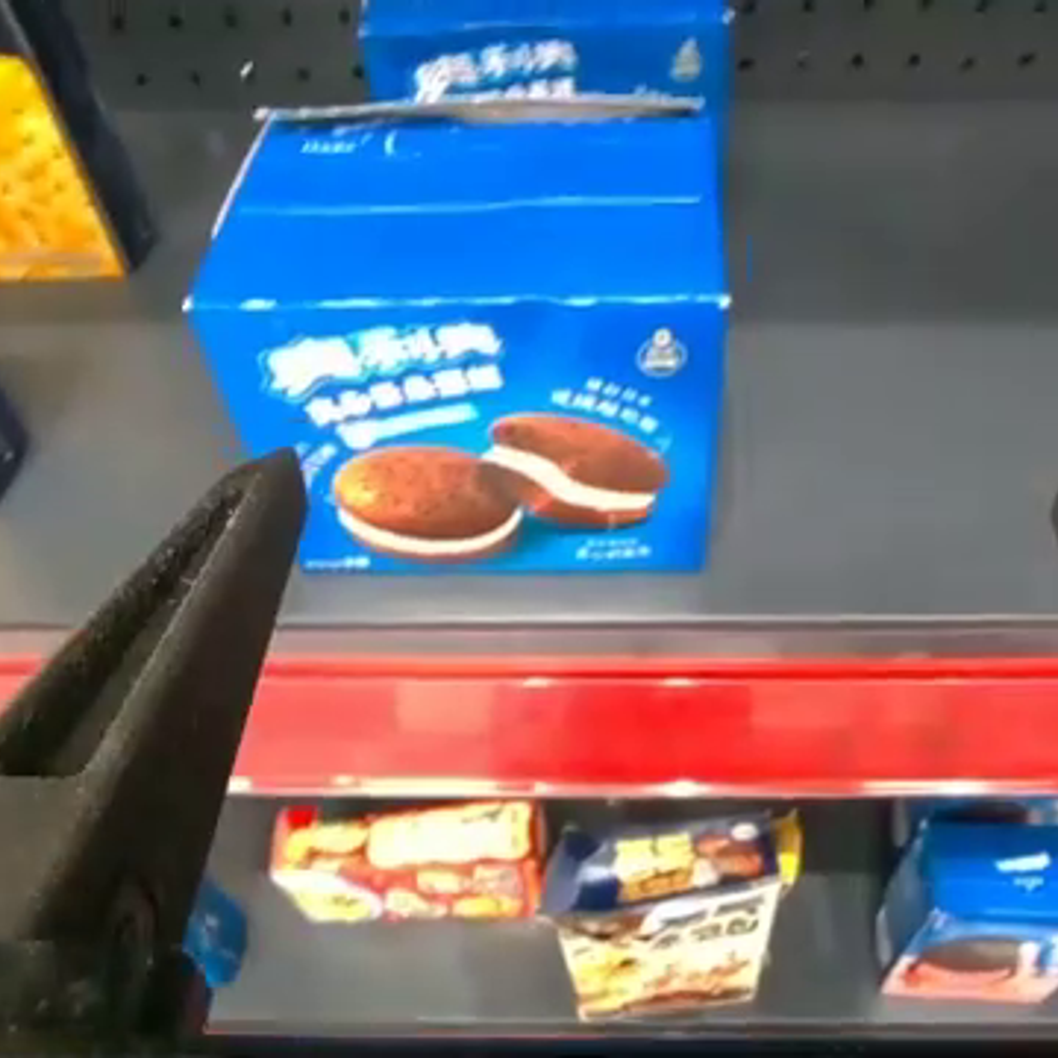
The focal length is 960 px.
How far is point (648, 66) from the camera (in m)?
0.27
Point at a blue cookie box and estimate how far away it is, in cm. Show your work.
Location: (451, 48)
Endpoints: (362, 55), (730, 55)
Size in the image = 730 - 362 = 368 px
Actual size ≈ 10.2 cm
Depth = focal length × actual size / size in the image = 960 × 10.2 / 368 = 26.6 cm
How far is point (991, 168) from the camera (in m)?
0.35
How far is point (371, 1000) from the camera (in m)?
0.53
